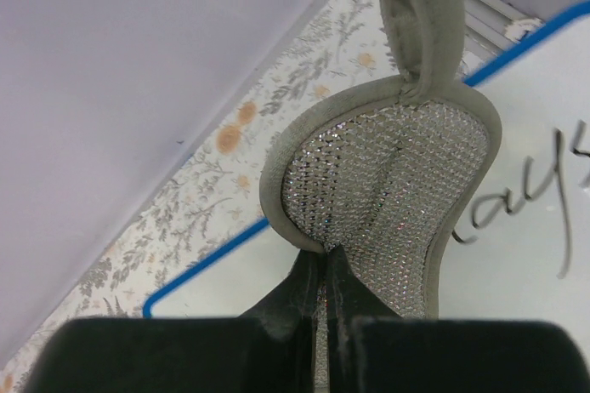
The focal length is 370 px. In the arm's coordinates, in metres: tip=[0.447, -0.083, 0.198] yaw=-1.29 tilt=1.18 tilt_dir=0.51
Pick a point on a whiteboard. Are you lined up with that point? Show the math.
Whiteboard: at (556, 281)
Going straight down, the gripper lands at: (322, 253)
Offset right in the picture ≈ 0.085 m
Offset up in the picture ≈ -0.009 m
Picture right, in the arm's axes = (cos(yaw), sin(yaw)) = (cos(-1.29), sin(-1.29)) = (0.277, -0.961)
Picture up, in the arm's axes = (-sin(yaw), cos(yaw)) = (0.961, 0.277)
Move = offset right * picture right + offset up * picture up = 0.085 * (0.277, -0.961) + (-0.009) * (0.961, 0.277) = (0.015, -0.084) m
Goal = tip + move = (0.447, -0.083) + (0.015, -0.084) = (0.462, -0.167) m
Distance to move = sqrt(0.015^2 + (-0.084)^2) = 0.085 m
Lined up (within 0.02 m)? 0.085 >= 0.02, so no
